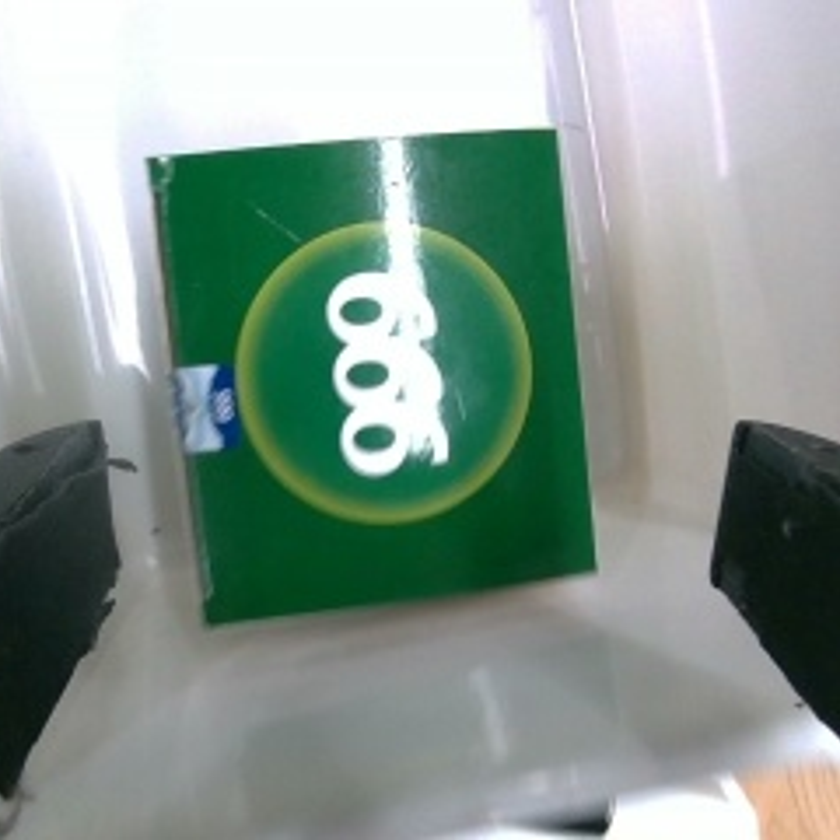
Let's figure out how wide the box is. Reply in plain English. The width across the box works out to 7.5 centimetres.
